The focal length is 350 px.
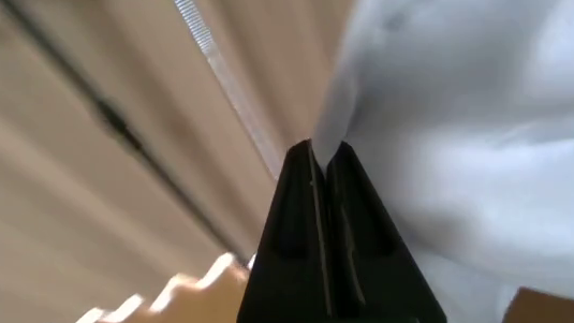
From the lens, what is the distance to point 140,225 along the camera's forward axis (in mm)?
983

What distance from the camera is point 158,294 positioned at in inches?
52.10

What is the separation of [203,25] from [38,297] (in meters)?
1.066

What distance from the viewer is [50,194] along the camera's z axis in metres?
0.844

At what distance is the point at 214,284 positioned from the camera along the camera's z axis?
128.1cm

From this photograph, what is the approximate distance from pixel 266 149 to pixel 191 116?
194 millimetres

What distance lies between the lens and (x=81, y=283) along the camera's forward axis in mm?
1136

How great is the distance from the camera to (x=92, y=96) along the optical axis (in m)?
0.485

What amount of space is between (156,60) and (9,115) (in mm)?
278

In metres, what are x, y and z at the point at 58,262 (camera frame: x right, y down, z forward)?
(-0.659, 0.291, 1.018)

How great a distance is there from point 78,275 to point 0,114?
2.117 ft

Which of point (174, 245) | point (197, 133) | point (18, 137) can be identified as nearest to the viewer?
point (18, 137)

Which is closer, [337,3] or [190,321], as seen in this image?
[337,3]

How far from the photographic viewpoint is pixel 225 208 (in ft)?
3.437

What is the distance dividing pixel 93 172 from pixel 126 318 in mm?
796

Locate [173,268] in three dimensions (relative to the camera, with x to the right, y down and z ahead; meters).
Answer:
(-0.392, 0.369, 1.212)

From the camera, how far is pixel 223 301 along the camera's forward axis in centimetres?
123.1

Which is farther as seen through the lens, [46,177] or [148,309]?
[148,309]

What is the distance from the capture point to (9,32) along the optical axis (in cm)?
58.1

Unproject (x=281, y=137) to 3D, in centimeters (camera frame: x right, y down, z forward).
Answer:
(-1.4, -5.8, 86.5)

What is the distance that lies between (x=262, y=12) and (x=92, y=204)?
619mm

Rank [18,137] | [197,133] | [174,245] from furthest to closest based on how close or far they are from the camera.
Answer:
[174,245]
[197,133]
[18,137]

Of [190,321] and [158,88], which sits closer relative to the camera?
[158,88]
